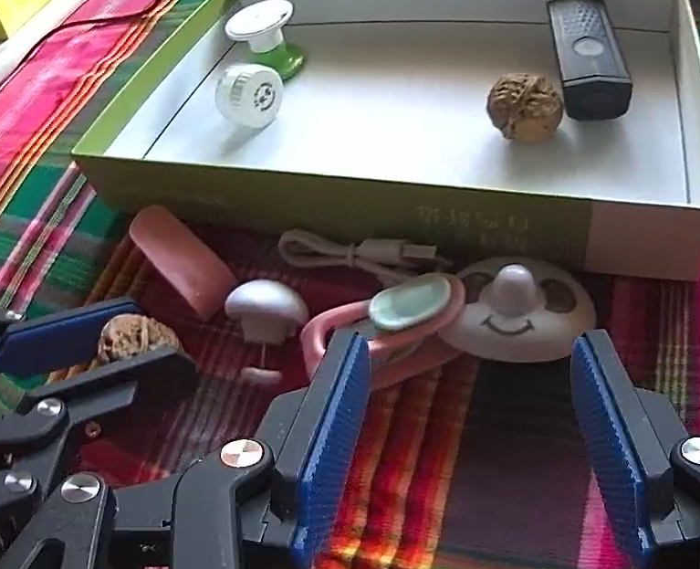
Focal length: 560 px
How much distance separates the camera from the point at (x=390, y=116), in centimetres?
22.7 cm

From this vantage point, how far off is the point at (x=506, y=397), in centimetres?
15.1 cm

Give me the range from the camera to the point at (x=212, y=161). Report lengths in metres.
0.239 m

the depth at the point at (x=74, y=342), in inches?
6.8 in

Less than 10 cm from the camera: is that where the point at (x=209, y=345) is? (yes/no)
No

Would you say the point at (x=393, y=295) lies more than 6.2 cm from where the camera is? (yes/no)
Yes

